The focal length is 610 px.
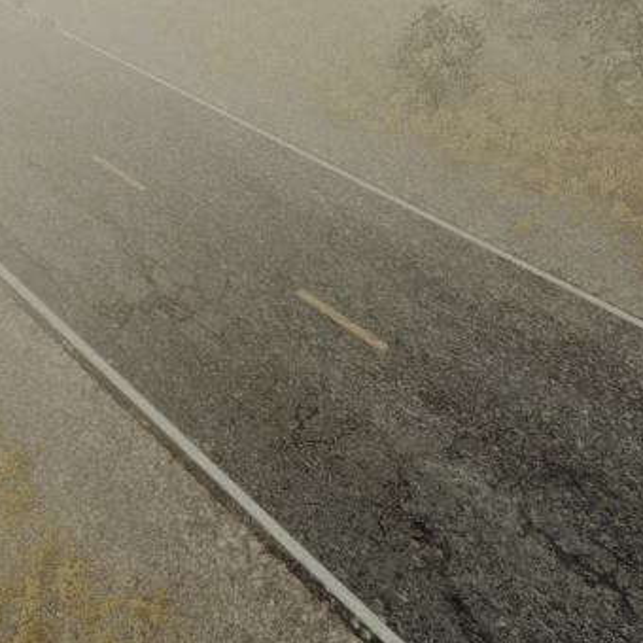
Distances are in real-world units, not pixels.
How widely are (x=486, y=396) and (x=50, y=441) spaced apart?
25.1 feet

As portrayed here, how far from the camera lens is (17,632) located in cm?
912

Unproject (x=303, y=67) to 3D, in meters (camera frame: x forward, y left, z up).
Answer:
(18.48, 0.57, 8.17)

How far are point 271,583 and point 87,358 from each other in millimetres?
5436

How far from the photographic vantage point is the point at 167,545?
9.72m

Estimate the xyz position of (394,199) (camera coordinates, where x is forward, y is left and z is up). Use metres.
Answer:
(14.11, -1.73, 2.95)

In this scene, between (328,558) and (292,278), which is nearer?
(328,558)

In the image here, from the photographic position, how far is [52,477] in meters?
10.5

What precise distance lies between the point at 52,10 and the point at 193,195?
13648 mm

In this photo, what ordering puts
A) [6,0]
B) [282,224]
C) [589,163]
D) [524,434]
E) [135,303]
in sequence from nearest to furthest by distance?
[524,434]
[135,303]
[282,224]
[589,163]
[6,0]

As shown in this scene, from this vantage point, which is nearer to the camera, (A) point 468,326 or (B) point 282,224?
(A) point 468,326

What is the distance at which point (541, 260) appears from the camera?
42.5ft

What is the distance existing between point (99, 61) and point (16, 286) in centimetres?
970

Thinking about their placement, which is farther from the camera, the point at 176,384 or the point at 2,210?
the point at 2,210

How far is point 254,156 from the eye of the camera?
50.2 feet

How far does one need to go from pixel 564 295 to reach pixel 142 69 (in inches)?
571

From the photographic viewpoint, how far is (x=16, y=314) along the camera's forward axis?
12.6 meters

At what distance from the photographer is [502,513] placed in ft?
31.2

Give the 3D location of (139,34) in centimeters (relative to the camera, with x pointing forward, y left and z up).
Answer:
(2025, 642, 1014)

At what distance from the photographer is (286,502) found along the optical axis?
985 cm

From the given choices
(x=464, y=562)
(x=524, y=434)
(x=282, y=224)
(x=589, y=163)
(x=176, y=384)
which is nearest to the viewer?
(x=464, y=562)

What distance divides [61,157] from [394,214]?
29.2ft

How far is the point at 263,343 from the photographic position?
11601 millimetres
